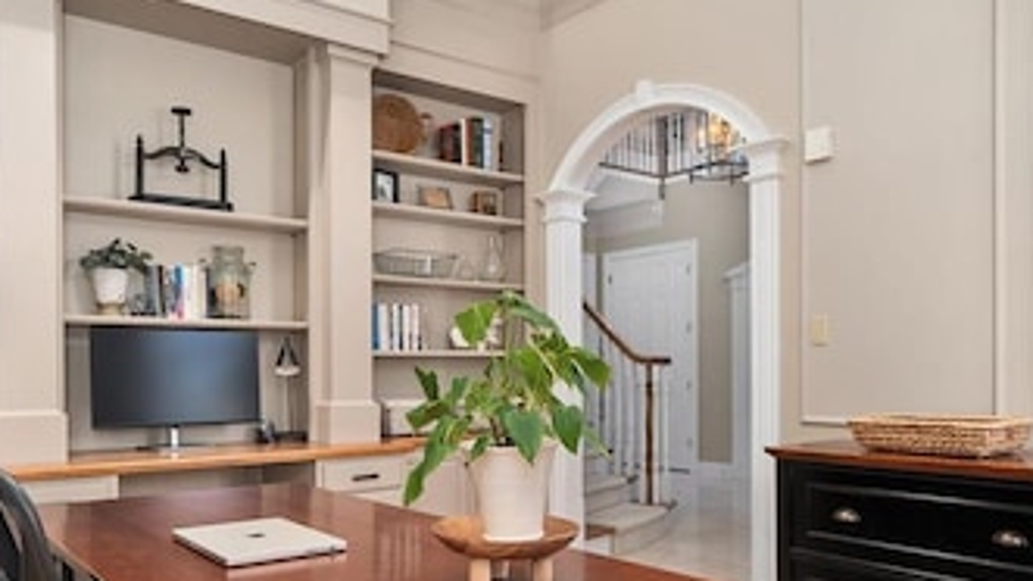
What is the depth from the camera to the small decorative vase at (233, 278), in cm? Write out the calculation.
Opposite edges: (230, 245), (230, 319)
Real size across the view ≈ 34.8 cm
Size in the image = 319 - 245 = 74 px
Focal length ≈ 840 px
Depth = focal length × real size / size in the image = 840 × 34.8 / 74 = 395.0 cm
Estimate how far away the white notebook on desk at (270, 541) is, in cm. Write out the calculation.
Opposite edges: (172, 531), (346, 549)
Real size across the view ≈ 34.1 cm
Size in the image = √((346 - 172)² + (549 - 531)²) = 175 px
Depth = focal length × real size / size in the image = 840 × 34.1 / 175 = 163.7 cm
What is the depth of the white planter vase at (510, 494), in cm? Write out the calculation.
Opposite edges: (510, 446), (510, 543)
Real size across the view ≈ 14.3 cm
Size in the image = 543 - 446 = 97 px
Depth = focal length × real size / size in the image = 840 × 14.3 / 97 = 123.8 cm
